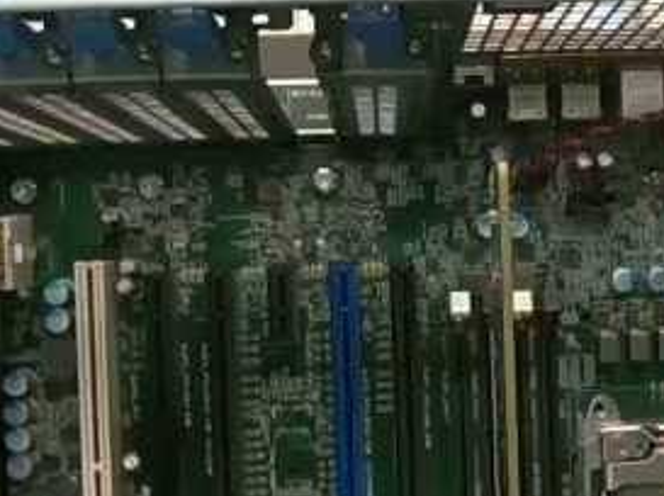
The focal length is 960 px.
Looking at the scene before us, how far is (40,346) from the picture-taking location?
0.339m

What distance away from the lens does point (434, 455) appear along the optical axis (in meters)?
0.329

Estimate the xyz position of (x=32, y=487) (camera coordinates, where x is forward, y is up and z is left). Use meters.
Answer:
(0.337, -0.081, 0.100)

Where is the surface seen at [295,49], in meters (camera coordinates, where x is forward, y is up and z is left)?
(0.226, 0.046, 0.008)

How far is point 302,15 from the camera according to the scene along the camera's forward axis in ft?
0.733

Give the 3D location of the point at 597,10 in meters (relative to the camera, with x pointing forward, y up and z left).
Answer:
(0.249, 0.063, -0.070)

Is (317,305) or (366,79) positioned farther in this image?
(317,305)

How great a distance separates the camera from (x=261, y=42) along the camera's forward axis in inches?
8.92

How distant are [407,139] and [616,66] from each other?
0.247 ft

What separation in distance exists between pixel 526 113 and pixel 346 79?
0.106 metres

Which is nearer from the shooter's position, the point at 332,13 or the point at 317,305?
the point at 332,13

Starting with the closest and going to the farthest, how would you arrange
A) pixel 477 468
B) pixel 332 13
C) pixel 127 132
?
pixel 332 13
pixel 127 132
pixel 477 468

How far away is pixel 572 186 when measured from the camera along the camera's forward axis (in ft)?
1.078

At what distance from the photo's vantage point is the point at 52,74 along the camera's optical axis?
0.230m

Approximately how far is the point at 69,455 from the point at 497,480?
14.6 cm

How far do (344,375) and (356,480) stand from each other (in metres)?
0.036

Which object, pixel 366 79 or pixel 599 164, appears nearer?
pixel 366 79

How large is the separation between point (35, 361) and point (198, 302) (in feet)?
0.191

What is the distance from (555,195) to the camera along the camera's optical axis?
330 millimetres

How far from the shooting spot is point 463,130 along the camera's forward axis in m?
0.332

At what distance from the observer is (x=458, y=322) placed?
0.328m

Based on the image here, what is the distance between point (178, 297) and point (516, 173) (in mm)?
124

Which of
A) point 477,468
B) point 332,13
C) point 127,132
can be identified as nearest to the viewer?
point 332,13
